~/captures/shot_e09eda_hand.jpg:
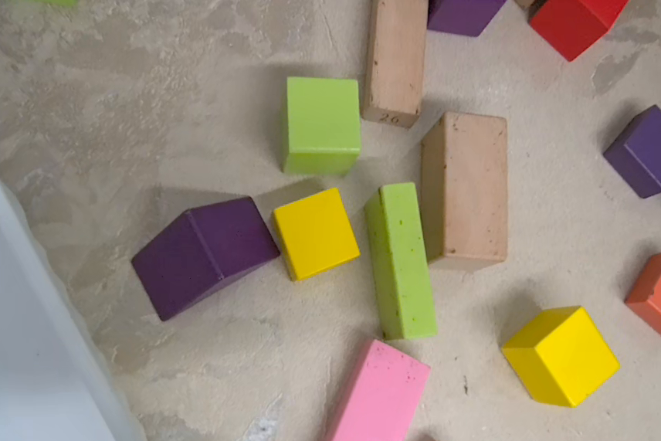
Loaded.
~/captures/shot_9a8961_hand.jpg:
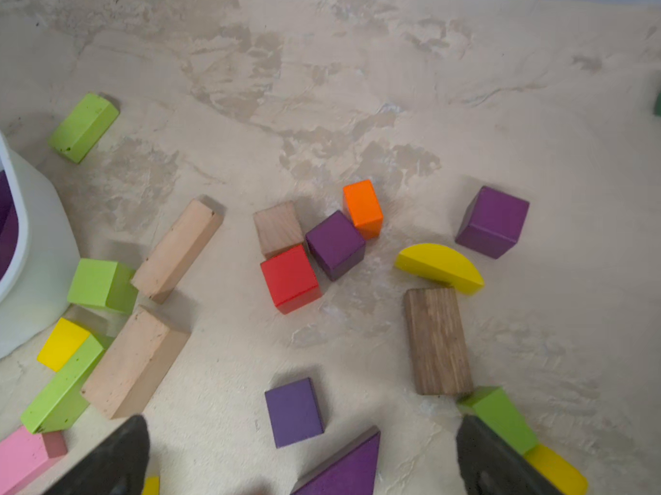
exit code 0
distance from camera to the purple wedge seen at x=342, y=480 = 170 millimeters
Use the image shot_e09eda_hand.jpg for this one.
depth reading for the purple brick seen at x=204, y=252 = 196 millimeters
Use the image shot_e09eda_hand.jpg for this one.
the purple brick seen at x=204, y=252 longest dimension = 56 millimeters
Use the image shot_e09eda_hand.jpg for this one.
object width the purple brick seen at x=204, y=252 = 30 millimeters
